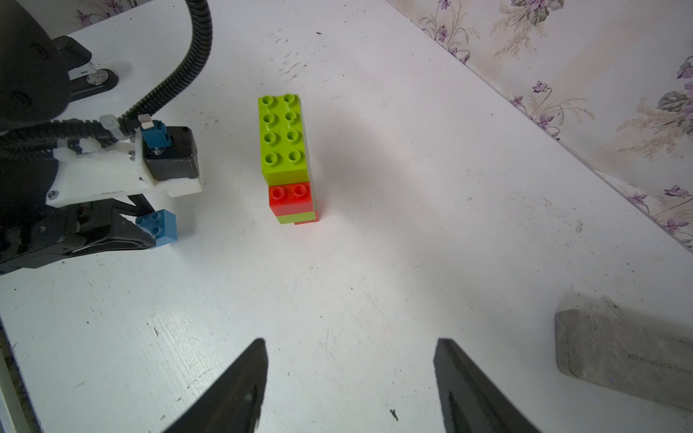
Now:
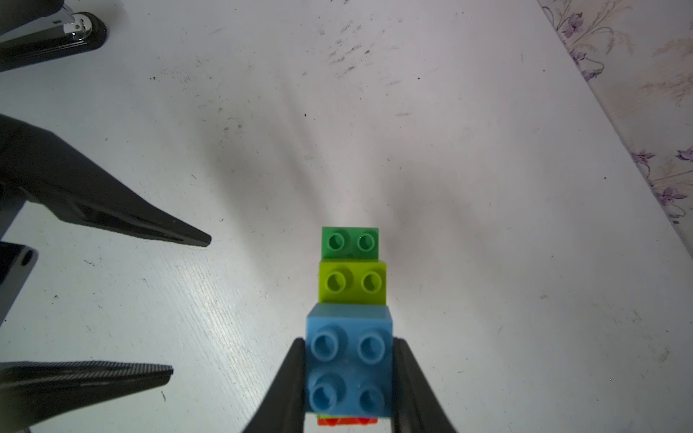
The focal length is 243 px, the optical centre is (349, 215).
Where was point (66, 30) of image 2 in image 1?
[90, 81]
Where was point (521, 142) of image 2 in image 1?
[424, 101]
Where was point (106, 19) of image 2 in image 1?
[118, 72]
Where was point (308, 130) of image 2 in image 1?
hidden
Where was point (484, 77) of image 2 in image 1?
[389, 69]
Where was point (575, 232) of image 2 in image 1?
[480, 152]
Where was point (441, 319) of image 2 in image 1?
[391, 228]
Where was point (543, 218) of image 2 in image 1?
[453, 146]
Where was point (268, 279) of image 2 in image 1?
[245, 220]
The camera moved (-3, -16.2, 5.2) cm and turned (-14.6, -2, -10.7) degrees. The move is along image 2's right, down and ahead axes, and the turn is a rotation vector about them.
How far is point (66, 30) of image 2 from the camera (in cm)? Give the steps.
Match in image 1: (90, 81)
Lens distortion: small, but non-square pixels can throw off triangulation
Estimated depth: about 25.7 cm
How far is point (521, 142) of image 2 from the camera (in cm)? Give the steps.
Match in image 1: (424, 101)
Lens distortion: small, but non-square pixels can throw off triangulation
Estimated depth: about 29.4 cm
